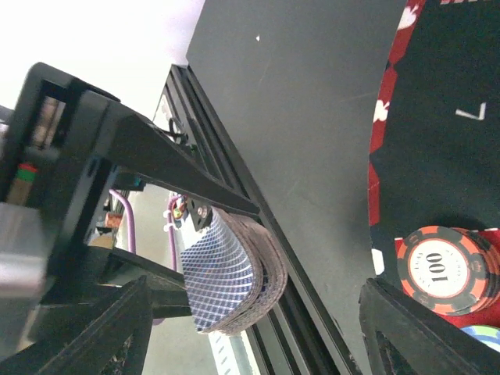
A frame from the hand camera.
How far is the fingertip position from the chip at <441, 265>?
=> around 10.1 cm
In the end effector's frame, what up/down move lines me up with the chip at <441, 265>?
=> down: 2.3 cm
